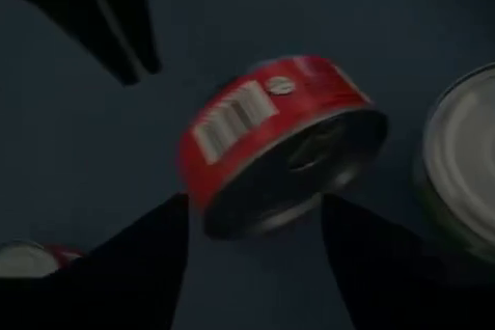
**Question:** Give the distance from the end effector fingertips to the red can @ x=278, y=140.
**Answer:** Approx. 2.2 cm.

